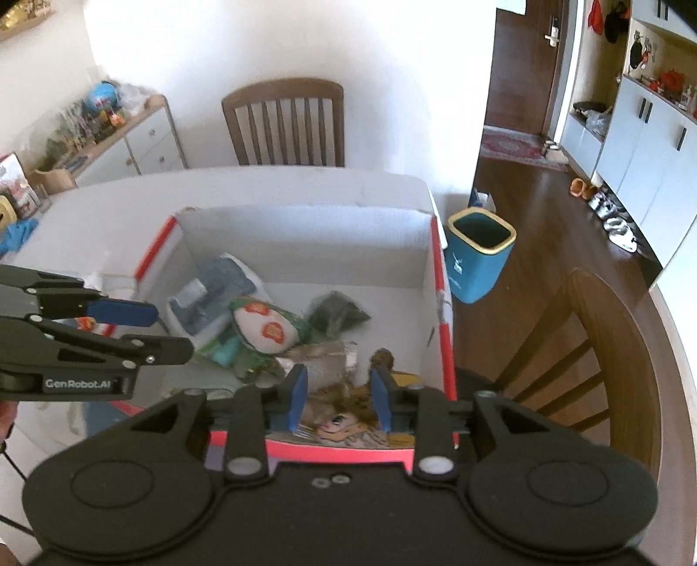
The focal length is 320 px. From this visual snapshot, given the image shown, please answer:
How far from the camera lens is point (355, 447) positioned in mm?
217

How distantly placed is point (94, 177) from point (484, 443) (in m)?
1.193

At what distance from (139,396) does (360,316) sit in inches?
9.55

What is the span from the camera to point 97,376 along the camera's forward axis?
4.43 inches

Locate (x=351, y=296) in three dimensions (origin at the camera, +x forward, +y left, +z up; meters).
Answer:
(0.369, -0.011, 0.001)

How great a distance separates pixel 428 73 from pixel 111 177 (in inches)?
46.18

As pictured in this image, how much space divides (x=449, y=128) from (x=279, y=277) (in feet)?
3.484

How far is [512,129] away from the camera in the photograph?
2.356 metres

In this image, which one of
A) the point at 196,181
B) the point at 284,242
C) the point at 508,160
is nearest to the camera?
the point at 284,242

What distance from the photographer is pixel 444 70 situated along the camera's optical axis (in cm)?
90.1

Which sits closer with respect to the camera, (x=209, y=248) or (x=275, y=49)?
(x=209, y=248)

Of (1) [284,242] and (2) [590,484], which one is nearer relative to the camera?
(2) [590,484]

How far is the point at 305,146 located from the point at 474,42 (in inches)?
30.12

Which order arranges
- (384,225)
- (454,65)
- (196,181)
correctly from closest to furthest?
(384,225)
(196,181)
(454,65)

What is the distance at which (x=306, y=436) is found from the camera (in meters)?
0.254

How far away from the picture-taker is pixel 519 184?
6.167ft

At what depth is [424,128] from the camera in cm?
110.2

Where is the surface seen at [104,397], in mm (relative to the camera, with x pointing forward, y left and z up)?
(117, 112, -47)

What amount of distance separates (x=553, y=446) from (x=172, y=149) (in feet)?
5.098

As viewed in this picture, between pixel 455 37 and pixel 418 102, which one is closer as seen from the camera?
pixel 455 37

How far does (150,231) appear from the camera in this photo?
48.7 centimetres

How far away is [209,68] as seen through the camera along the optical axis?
3.143 feet

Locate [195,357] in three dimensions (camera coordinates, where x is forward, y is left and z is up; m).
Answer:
(0.322, 0.159, -0.066)
